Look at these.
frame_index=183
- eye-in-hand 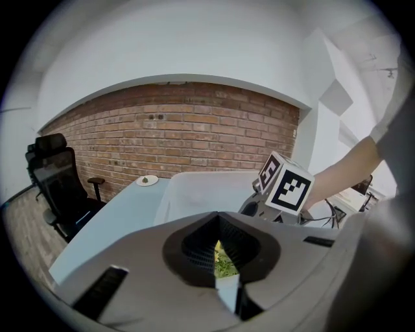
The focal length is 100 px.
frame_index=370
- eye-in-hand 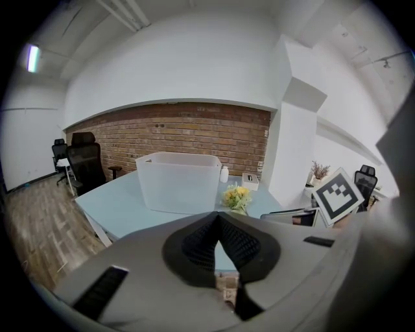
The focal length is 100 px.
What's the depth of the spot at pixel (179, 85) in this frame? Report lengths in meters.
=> 0.670 m.
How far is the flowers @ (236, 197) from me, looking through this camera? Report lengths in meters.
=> 0.430 m.
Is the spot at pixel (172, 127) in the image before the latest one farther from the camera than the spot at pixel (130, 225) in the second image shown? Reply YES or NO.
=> YES.
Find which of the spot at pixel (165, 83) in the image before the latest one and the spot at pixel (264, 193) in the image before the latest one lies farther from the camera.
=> The spot at pixel (165, 83) in the image before the latest one.
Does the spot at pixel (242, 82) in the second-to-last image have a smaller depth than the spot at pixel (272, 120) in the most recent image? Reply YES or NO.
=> YES.
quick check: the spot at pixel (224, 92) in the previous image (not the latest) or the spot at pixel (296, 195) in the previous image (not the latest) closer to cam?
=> The spot at pixel (296, 195) in the previous image (not the latest).
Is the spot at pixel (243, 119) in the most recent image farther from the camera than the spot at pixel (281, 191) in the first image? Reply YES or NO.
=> YES.
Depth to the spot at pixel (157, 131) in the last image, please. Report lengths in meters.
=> 0.898 m.
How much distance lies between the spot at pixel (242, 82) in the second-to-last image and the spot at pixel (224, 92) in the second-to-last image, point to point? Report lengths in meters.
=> 0.137 m.
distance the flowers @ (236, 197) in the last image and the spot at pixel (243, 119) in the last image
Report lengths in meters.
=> 0.706 m.
